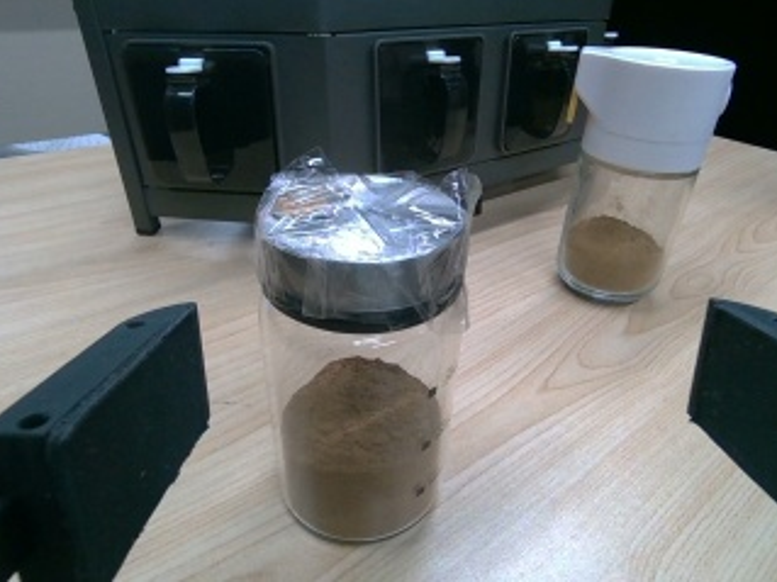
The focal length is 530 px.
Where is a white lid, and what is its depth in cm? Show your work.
Position in the image: (651, 88)
Opposite edges: (577, 97), (714, 119)
Apparent size = sqrt((714 - 577)^2 + (119 - 97)^2) = 139 px
Physical size ≈ 6.7 cm
Distance = focal length * physical size / apparent size = 530 * 6.7 / 139 = 25.5 cm
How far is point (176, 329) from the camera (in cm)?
8.5
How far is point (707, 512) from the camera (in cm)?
19.9
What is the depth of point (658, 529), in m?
0.19
